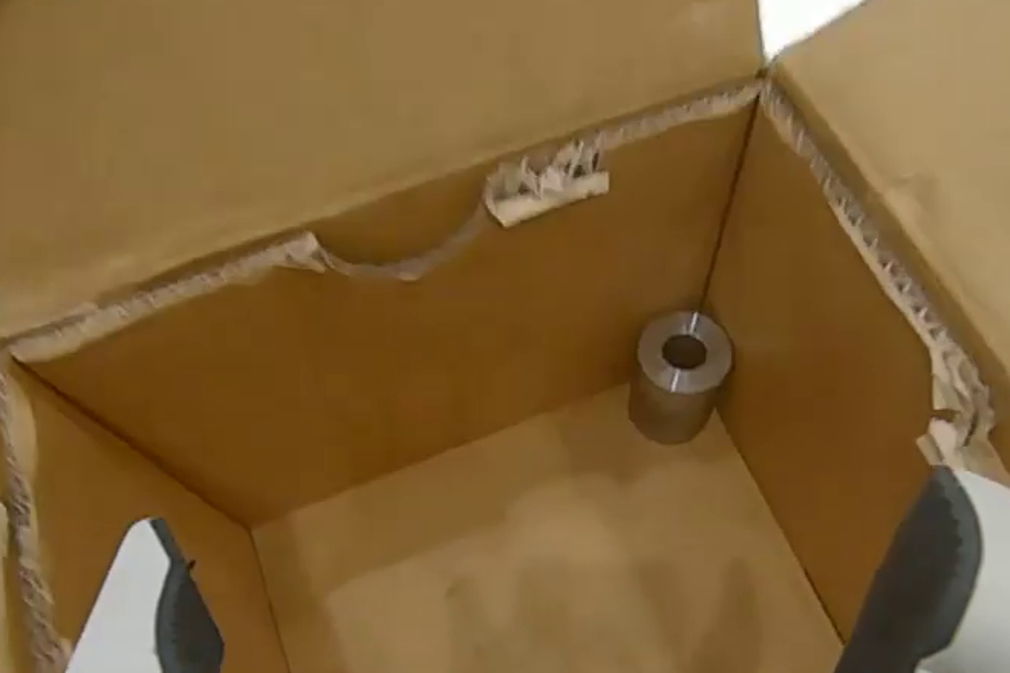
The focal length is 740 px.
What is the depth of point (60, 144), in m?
0.179
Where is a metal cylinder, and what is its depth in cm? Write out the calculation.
Position in the image: (686, 347)
Opposite edges: (670, 443), (691, 311)
Size in the image = √((691 − 670)² + (443 − 311)²) = 134 px
Physical size ≈ 6.0 cm
Distance = focal length × physical size ÷ size in the image = 740 × 6.0 ÷ 134 = 33.1 cm
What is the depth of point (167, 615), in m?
0.098
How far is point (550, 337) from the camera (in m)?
0.293
